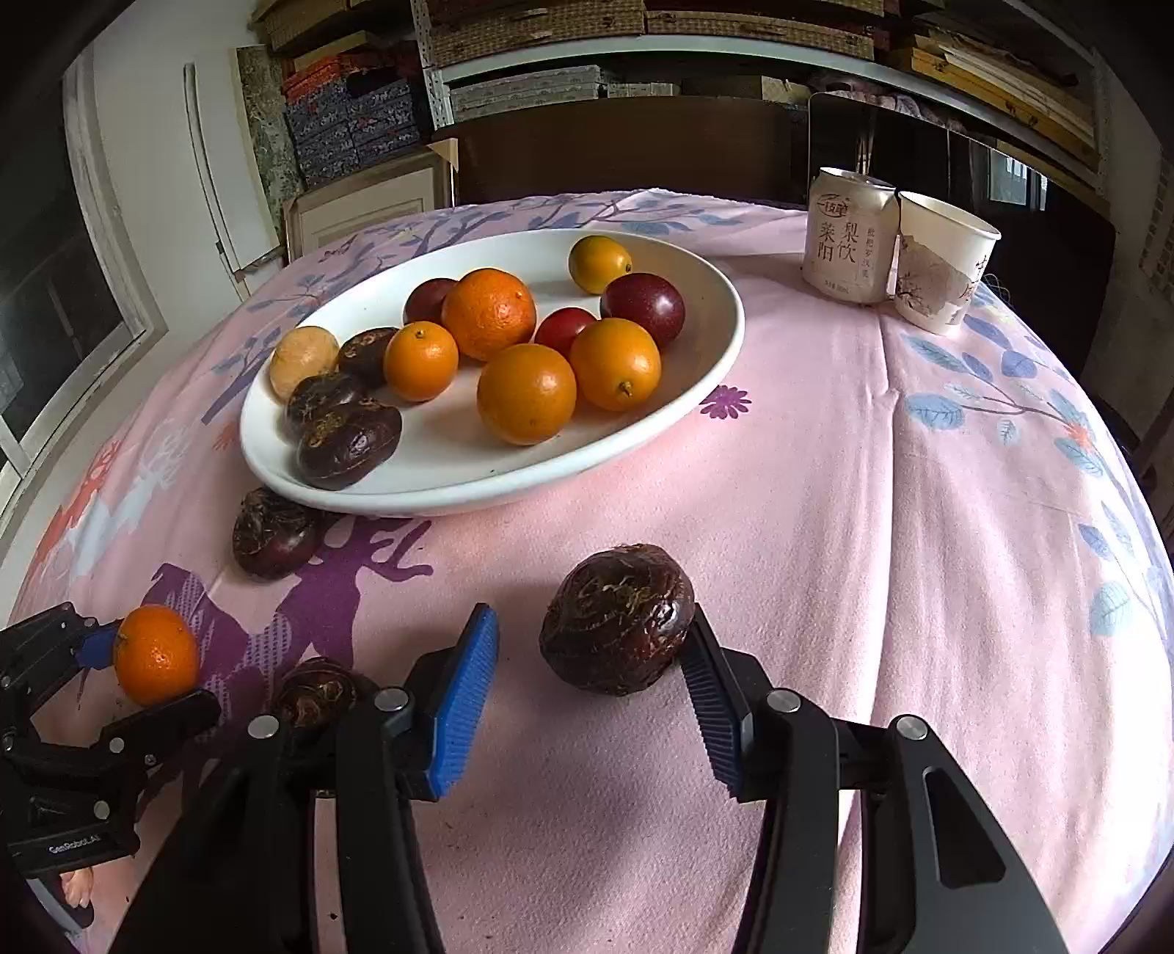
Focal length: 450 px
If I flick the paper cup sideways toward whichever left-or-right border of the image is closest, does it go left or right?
right
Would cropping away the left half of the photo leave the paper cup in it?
yes
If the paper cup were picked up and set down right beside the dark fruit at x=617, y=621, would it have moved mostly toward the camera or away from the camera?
toward the camera
